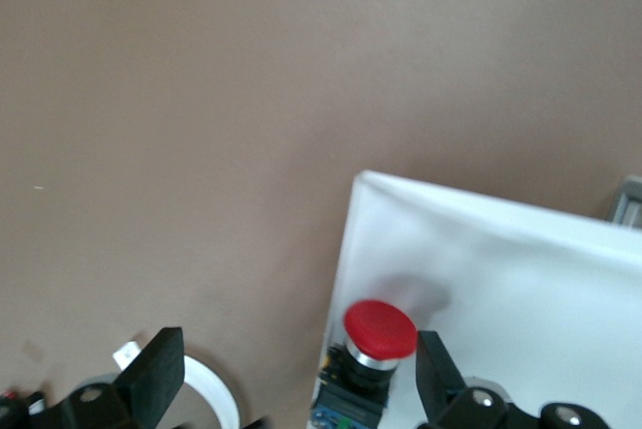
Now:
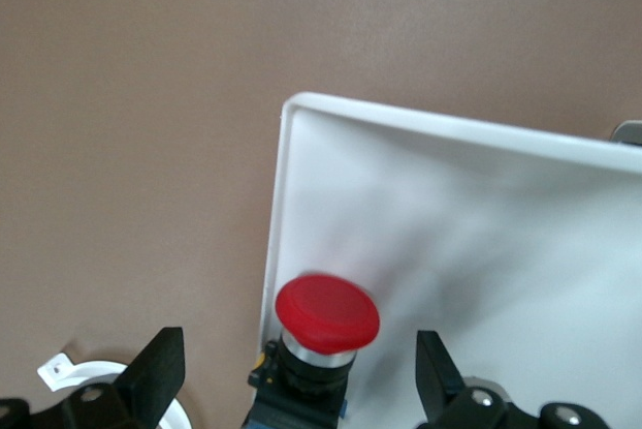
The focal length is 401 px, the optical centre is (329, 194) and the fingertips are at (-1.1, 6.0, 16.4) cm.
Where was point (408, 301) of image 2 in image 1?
[439, 323]
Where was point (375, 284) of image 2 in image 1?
[414, 310]
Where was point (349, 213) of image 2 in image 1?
[400, 257]
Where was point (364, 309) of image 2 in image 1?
[407, 329]
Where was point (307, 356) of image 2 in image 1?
[365, 361]
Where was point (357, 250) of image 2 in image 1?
[403, 284]
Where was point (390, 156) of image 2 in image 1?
[430, 217]
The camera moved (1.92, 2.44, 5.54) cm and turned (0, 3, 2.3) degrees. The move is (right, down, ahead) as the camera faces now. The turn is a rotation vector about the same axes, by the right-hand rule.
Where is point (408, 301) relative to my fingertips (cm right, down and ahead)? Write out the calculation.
In image 1: (439, 323)
Lens distortion: small, but the point shifts too little to triangulate reliably
Depth by eye ~ 17.7 cm
Right of the camera = (x - centre x) * depth / focal length = (408 - 329) * 17.7 / 401 = 3.5 cm
Down from the camera = (y - centre y) * depth / focal length = (301 - 194) * 17.7 / 401 = 4.7 cm
Offset = (right, down, depth) - fingertips = (3.5, 4.7, 17.7) - (-1.1, 6.0, 16.4) = (4.6, -1.3, 1.3) cm
Between the fingers? maybe
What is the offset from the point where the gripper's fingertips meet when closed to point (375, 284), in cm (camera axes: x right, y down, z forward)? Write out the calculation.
In image 1: (414, 310)
Lens distortion: small
Corrected for the turn = (414, 310) rotated by (0, -3, -2.3) degrees = (397, 306)
Parallax in x = 397 - 375 = 22 px
Pixels from centre = 397 - 329 = 68 px
Depth = (focal length * move right - pixels from centre * move ahead) / parallax = (401 * 1.92 - 68 * 5.54) / 22 = (769.92 - 376.72) / 22 = 393.2 / 22 = 17.9 cm
Right of the camera = (x - centre x) * depth / focal length = (375 - 329) * 17.9 / 401 = 2.1 cm
Down from the camera = (y - centre y) * depth / focal length = (284 - 194) * 17.9 / 401 = 4.0 cm
Offset = (right, down, depth) - fingertips = (2.1, 4.0, 17.9) - (-1.1, 6.0, 16.4) = (3.2, -2.0, 1.5) cm
Between the fingers? no
